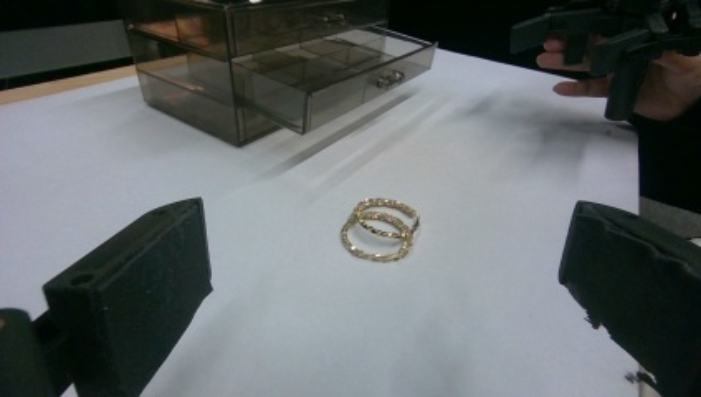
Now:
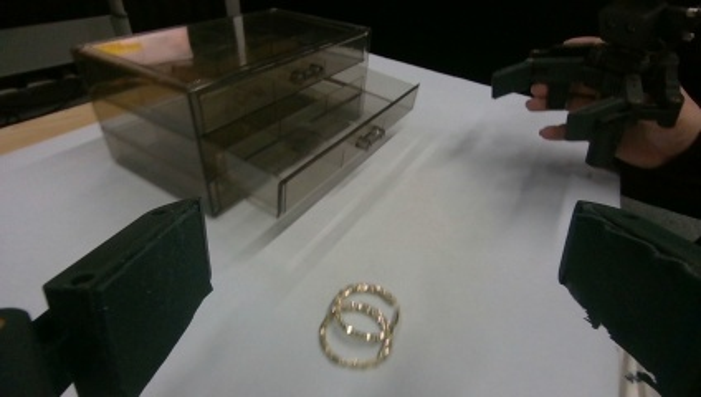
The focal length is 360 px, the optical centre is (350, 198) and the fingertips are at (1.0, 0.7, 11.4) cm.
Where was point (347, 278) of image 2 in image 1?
[368, 194]
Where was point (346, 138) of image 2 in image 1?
[368, 70]
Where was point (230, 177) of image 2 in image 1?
[257, 104]
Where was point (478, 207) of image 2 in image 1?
[496, 152]
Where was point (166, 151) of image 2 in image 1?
[196, 82]
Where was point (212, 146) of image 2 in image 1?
[242, 68]
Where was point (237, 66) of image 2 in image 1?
out of view
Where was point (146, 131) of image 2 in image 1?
[178, 64]
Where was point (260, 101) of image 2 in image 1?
[289, 36]
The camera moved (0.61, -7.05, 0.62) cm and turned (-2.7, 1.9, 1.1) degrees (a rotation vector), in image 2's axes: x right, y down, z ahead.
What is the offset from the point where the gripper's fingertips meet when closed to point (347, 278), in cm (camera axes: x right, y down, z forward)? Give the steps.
In image 1: (368, 194)
Lens distortion: small
Corrected for the turn = (368, 194) rotated by (2.7, -1.9, -1.1) degrees = (356, 177)
Parallax in y = 177 - 278 = -101 px
Pixels from centre = 177 - 198 = -21 px
Depth = (focal length * move down - pixels from centre * move ahead) / parallax = (360 * (-7.05) - (-21) * 0.62) / (-101) = (-2538 - (-13.02)) / (-101) = -2524.98 / (-101) = 25.0 cm
Right of the camera = (x - centre x) * depth / focal length = (347 - 350) * 25.0 / 360 = -0.2 cm
Down from the camera = (y - centre y) * depth / focal length = (278 - 198) * 25.0 / 360 = 5.6 cm
Offset = (right, down, depth) - fingertips = (-0.2, 5.6, 25.0) - (1.0, 0.7, 11.4) = (-1.2, 4.9, 13.6) cm
If I closed now, would that point be between the fingertips? no
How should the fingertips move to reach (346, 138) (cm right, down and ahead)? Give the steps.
In image 1: (368, 70)
Lens distortion: small
Corrected for the turn = (368, 70) rotated by (2.7, -1.9, -1.1) degrees = (354, 50)
Parallax in y = 50 - 138 = -88 px
Pixels from centre = 50 - 198 = -148 px
Depth = (focal length * move down - pixels from centre * move ahead) / parallax = (360 * (-7.05) - (-148) * 0.62) / (-88) = (-2538 - (-91.76)) / (-88) = -2446.24 / (-88) = 27.8 cm
Right of the camera = (x - centre x) * depth / focal length = (346 - 350) * 27.8 / 360 = -0.3 cm
Down from the camera = (y - centre y) * depth / focal length = (138 - 198) * 27.8 / 360 = -4.6 cm
Offset = (right, down, depth) - fingertips = (-0.3, -4.6, 27.8) - (1.0, 0.7, 11.4) = (-1.3, -5.3, 16.4) cm
If I closed now, would that point be between the fingertips? no
